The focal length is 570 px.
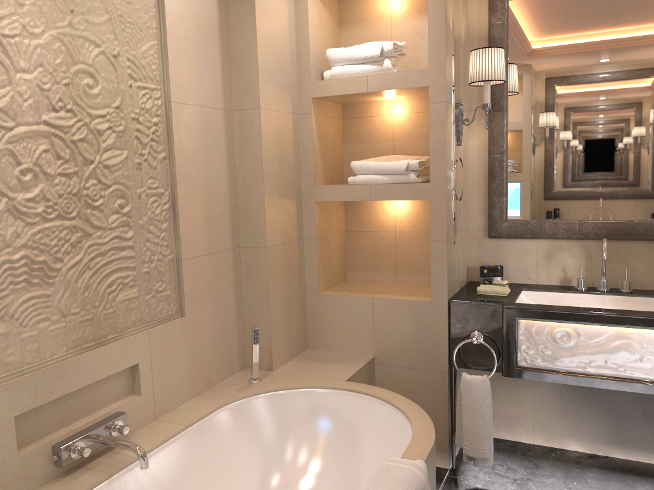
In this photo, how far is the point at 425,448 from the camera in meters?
1.92

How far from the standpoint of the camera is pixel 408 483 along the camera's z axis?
1641mm

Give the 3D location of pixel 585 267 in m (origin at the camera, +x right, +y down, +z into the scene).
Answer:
(1.31, 0.12, 2.87)

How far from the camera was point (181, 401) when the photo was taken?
235 centimetres

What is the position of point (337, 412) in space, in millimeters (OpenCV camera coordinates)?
(46, 734, 2479)

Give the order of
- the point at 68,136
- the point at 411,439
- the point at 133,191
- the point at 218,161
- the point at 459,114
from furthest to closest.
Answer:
the point at 459,114 → the point at 218,161 → the point at 133,191 → the point at 411,439 → the point at 68,136

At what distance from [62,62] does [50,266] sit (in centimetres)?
66

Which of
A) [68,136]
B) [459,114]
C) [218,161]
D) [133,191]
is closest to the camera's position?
[68,136]

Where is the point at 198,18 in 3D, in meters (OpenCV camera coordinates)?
(-0.54, -0.96, 2.40)

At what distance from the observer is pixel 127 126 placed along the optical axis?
2084mm

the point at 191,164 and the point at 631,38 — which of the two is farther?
the point at 631,38

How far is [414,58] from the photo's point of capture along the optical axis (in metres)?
2.99

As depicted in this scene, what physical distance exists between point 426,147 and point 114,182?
1.65 m

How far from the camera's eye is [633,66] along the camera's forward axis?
2654mm

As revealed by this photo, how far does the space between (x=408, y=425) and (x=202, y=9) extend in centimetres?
190

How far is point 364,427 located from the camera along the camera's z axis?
7.87ft

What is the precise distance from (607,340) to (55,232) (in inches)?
85.9

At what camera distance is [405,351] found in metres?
2.82

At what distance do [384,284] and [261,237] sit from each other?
0.85 m

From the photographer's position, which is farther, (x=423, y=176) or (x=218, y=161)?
(x=423, y=176)

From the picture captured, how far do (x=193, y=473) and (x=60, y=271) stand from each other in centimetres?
89

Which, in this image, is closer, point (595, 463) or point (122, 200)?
point (122, 200)

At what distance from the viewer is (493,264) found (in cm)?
307
